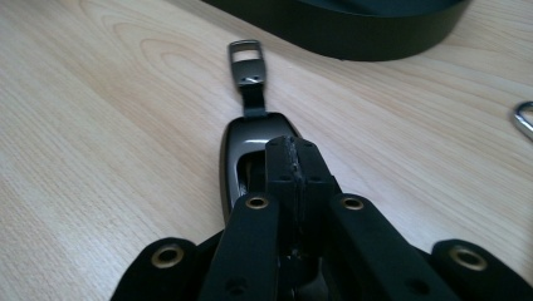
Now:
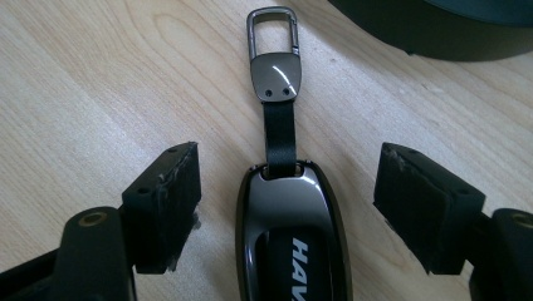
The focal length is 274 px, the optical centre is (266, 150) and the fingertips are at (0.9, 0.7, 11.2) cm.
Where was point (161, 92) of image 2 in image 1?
[163, 94]
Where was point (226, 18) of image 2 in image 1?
[213, 51]
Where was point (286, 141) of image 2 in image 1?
[258, 105]
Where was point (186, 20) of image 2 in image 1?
[184, 55]
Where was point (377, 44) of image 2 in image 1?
[318, 57]
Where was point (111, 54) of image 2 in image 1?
[127, 76]
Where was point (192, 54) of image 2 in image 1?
[188, 72]
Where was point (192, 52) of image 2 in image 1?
[188, 70]
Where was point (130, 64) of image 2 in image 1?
[141, 81]
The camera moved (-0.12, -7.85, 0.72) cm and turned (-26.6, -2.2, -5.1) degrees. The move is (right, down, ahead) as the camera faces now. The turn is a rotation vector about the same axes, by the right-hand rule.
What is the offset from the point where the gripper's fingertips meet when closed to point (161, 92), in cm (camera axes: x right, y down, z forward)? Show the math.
Match in image 1: (163, 94)
Lens distortion: small
Without the rotation = (163, 94) rotated by (26.6, 2.2, 5.1) degrees = (164, -75)
Parallax in y = -75 - 92 = -167 px
Pixels from centre = -75 - 150 = -225 px
Depth = (focal length * move down - pixels from centre * move ahead) / parallax = (274 * (-7.85) - (-225) * 0.72) / (-167) = (-2150.9 - (-162)) / (-167) = -1988.9 / (-167) = 11.9 cm
Right of the camera = (x - centre x) * depth / focal length = (161 - 266) * 11.9 / 274 = -4.6 cm
Down from the camera = (y - centre y) * depth / focal length = (92 - 150) * 11.9 / 274 = -2.5 cm
From the fingertips = (right, down, depth) - fingertips = (-4.6, -2.5, 11.9) - (0.9, 0.7, 11.2) = (-5.5, -3.2, 0.7) cm
Between the fingers? no
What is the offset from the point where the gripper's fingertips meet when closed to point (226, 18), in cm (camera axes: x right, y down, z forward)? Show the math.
Match in image 1: (213, 51)
Lens distortion: small
Without the rotation = (213, 51) rotated by (26.6, 2.2, 5.1) degrees = (226, -143)
Parallax in y = -143 - 18 = -161 px
Pixels from centre = -143 - 150 = -293 px
Depth = (focal length * move down - pixels from centre * move ahead) / parallax = (274 * (-7.85) - (-293) * 0.72) / (-161) = (-2150.9 - (-210.96)) / (-161) = -1939.94 / (-161) = 12.0 cm
Right of the camera = (x - centre x) * depth / focal length = (226 - 266) * 12.0 / 274 = -1.8 cm
Down from the camera = (y - centre y) * depth / focal length = (18 - 150) * 12.0 / 274 = -5.8 cm
From the fingertips = (right, down, depth) - fingertips = (-1.8, -5.8, 12.0) - (0.9, 0.7, 11.2) = (-2.7, -6.5, 0.8) cm
Between the fingers? no
